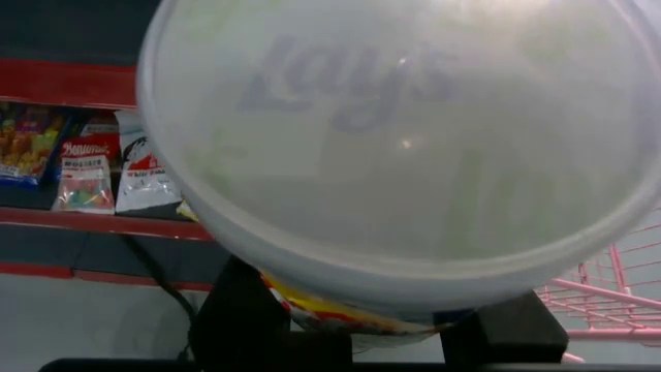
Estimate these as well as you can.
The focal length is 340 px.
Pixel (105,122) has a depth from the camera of 763 mm.
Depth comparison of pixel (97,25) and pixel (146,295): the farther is pixel (146,295).
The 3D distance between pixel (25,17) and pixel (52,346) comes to 1110 mm.
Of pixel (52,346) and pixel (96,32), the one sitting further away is pixel (52,346).
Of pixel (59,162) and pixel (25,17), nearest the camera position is pixel (25,17).
